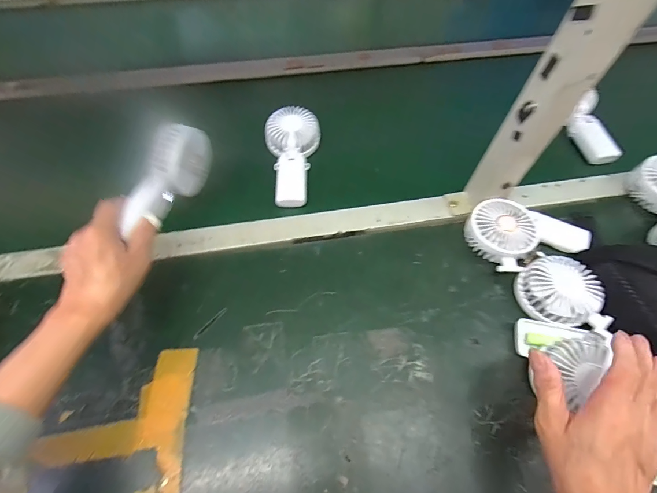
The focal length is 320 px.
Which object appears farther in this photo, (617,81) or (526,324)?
(617,81)

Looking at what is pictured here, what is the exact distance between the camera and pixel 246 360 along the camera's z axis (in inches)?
15.25

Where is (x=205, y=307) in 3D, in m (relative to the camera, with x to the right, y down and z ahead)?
(-0.157, 0.078, 0.415)

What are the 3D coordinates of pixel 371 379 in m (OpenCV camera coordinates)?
(0.050, 0.155, 0.379)

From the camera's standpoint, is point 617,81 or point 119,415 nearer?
point 119,415

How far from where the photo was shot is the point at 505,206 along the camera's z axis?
45.0 cm

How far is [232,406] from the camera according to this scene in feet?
1.19

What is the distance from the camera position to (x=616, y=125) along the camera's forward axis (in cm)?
120.8

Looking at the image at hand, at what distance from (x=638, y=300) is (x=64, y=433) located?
25.72 inches

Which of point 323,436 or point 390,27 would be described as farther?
point 390,27

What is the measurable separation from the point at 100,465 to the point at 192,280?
209 mm

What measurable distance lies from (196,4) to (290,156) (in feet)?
2.34

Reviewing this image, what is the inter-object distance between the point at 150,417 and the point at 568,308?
491 mm

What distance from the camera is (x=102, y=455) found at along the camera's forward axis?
33.5 centimetres

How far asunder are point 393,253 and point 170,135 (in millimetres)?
321

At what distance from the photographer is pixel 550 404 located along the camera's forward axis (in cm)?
27.2

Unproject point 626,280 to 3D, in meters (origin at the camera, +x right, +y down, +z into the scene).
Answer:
(0.349, 0.040, 0.381)

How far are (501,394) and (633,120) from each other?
4.374 ft

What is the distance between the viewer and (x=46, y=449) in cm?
33.6

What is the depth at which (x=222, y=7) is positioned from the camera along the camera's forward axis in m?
0.91

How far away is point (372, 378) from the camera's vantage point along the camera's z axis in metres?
0.38

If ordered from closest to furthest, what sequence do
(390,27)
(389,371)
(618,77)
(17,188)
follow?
(389,371) < (17,188) < (390,27) < (618,77)

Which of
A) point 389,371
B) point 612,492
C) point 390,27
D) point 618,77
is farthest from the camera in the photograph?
point 618,77
